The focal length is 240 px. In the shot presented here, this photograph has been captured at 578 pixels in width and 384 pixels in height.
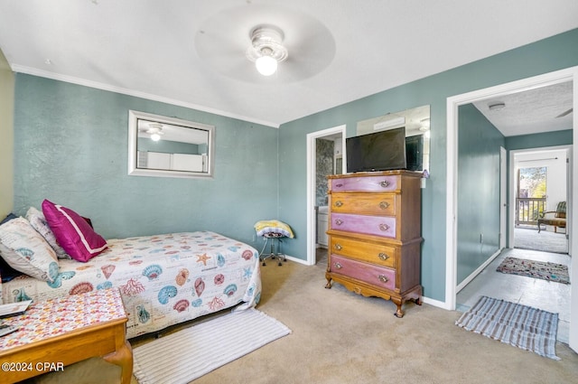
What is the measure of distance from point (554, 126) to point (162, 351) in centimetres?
688

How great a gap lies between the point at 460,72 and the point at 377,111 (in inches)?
35.3

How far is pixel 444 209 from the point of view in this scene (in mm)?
2555

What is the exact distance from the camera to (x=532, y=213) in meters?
8.50

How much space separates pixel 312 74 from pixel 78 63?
92.1 inches

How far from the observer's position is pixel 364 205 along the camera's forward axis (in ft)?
8.68

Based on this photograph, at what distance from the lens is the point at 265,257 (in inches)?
171

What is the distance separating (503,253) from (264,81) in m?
5.67

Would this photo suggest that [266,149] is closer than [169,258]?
No

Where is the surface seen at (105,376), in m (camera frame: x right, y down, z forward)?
(-1.19, 1.20, 1.58)

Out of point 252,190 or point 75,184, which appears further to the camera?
point 252,190

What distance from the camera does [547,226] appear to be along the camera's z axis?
7.61m

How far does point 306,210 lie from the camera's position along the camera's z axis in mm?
4078

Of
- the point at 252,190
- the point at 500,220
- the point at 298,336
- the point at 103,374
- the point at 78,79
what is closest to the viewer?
the point at 103,374

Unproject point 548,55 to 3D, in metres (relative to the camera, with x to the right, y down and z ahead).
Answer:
(2.11, -1.11, 1.98)

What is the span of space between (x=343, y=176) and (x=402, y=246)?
0.97m

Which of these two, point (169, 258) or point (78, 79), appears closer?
point (169, 258)

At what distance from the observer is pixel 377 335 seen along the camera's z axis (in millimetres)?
2045

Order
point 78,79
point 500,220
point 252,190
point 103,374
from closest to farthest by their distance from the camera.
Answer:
point 103,374, point 78,79, point 252,190, point 500,220

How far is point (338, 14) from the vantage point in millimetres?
1712

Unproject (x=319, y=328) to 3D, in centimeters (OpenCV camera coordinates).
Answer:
(27, 120, 215)

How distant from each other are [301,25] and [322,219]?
3713 millimetres

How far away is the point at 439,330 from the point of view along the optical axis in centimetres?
212
